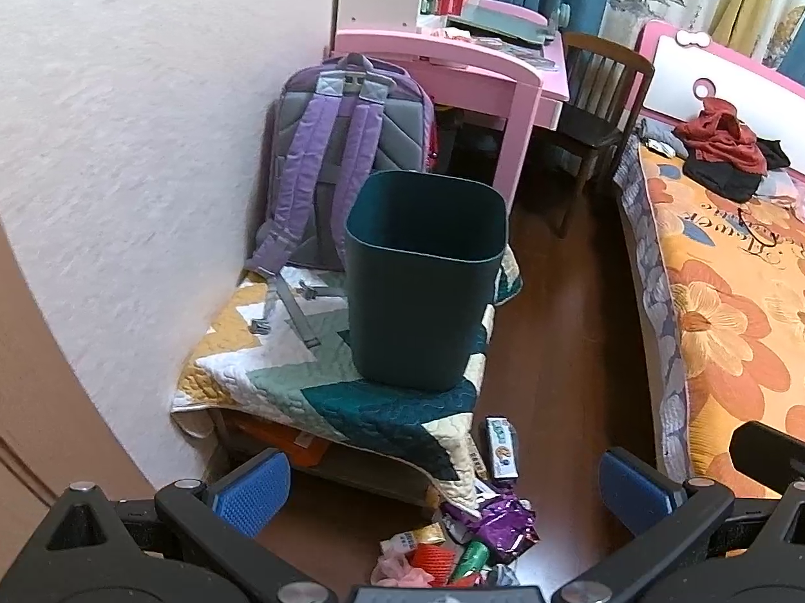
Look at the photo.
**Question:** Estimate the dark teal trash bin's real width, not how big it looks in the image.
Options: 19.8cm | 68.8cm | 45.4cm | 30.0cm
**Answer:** 19.8cm

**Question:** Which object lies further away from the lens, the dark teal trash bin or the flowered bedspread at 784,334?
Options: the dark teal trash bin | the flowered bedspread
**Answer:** the flowered bedspread

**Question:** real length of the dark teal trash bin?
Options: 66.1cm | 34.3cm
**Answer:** 34.3cm

